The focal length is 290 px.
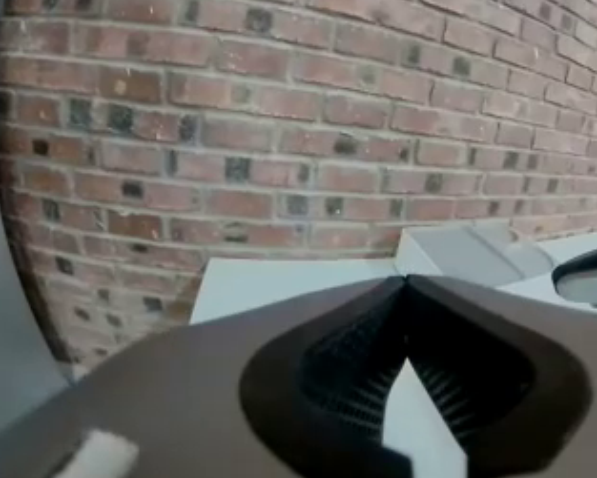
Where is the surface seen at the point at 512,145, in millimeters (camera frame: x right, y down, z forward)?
(454, -180, 481)

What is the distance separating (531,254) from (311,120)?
47.3 centimetres

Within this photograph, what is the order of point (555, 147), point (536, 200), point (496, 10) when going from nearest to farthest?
point (496, 10) → point (555, 147) → point (536, 200)

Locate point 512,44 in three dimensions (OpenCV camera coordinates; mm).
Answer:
(403, -368, 363)

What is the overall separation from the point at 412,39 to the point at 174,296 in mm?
662

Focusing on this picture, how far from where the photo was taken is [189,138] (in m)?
0.46

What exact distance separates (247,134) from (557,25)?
2.307 feet

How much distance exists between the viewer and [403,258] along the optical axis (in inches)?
20.48

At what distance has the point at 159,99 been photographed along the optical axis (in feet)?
1.41

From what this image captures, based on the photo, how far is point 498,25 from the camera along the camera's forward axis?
345mm

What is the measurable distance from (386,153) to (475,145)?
19.9 cm

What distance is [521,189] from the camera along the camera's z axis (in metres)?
0.54

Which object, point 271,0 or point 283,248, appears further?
point 283,248

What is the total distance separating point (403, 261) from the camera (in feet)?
1.71

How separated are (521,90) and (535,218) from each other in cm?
35.9

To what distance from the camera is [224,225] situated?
54.2 centimetres

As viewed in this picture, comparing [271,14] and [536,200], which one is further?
[536,200]

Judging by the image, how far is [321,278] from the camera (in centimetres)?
54.1

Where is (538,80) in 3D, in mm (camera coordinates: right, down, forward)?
(503, -317, 401)

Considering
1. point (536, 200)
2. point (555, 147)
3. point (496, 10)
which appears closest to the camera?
point (496, 10)

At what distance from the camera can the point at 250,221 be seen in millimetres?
540

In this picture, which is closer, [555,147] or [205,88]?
[205,88]

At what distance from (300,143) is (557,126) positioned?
61.3 centimetres
